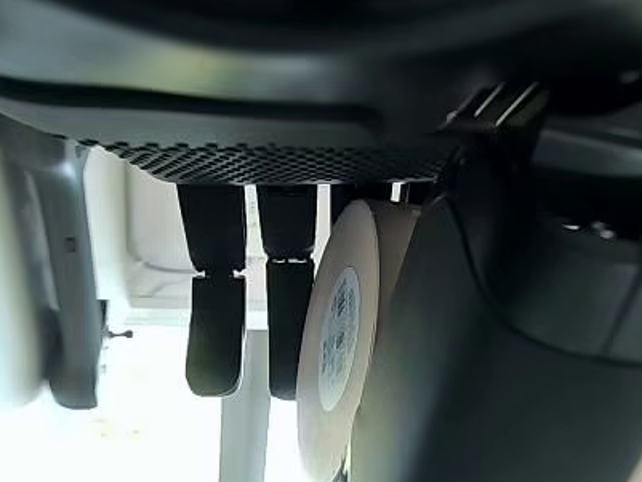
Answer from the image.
pixel (221, 197) depth (from camera): 148 millimetres.
camera-to-pixel (458, 277) distance: 55 millimetres.
pixel (540, 93) z-depth: 53 millimetres.
